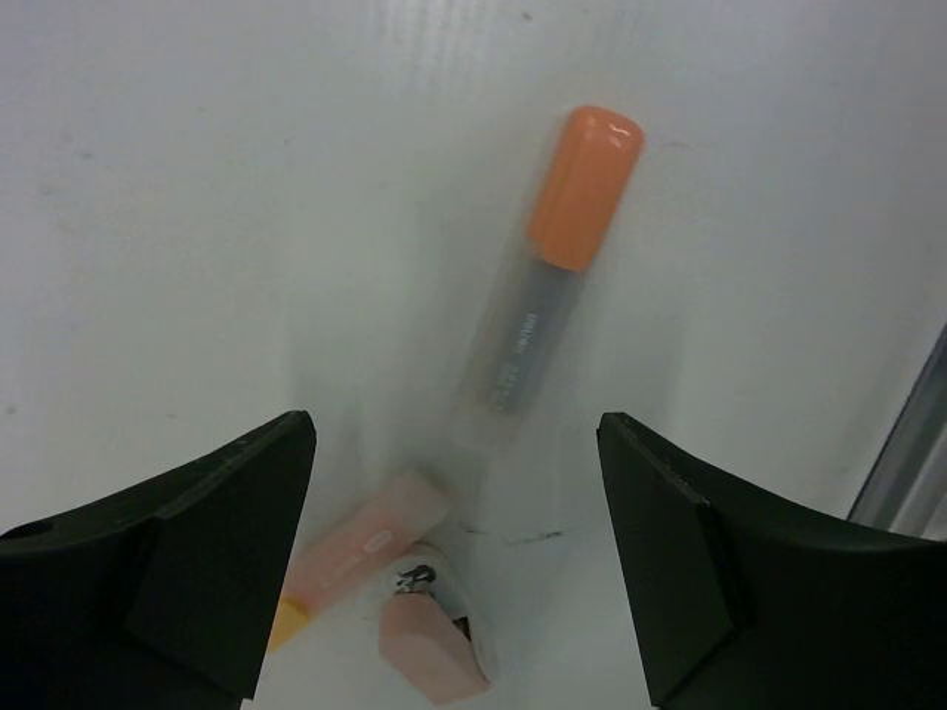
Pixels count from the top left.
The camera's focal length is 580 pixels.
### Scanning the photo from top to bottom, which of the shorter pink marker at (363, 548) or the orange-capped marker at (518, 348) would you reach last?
the shorter pink marker

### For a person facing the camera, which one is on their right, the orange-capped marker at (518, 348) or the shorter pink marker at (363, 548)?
the shorter pink marker

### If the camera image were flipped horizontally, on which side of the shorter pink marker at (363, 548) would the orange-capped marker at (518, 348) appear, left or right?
left

